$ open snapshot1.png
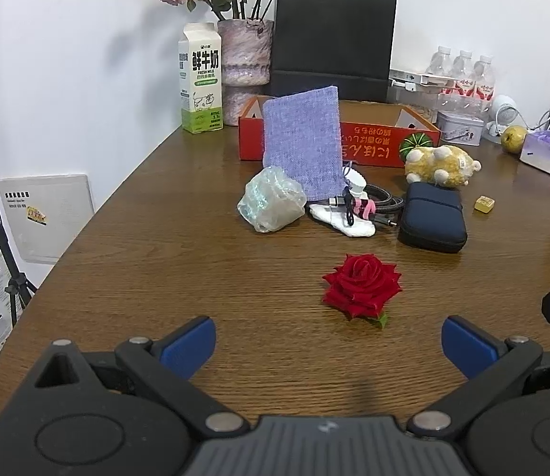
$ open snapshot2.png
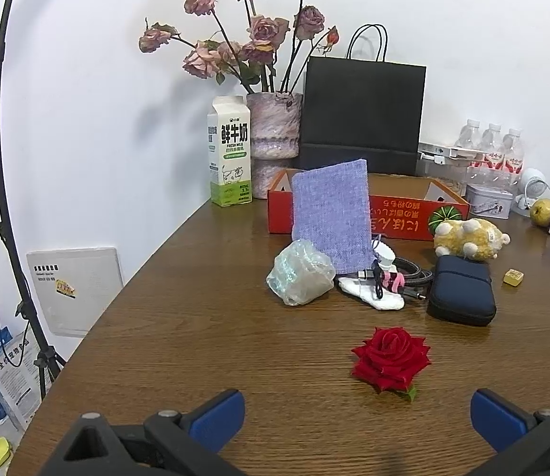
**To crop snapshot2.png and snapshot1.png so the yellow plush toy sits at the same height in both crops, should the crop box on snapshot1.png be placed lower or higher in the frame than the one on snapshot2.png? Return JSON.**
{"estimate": "higher"}

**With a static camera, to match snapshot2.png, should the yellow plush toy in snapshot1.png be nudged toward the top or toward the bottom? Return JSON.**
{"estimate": "toward the bottom"}

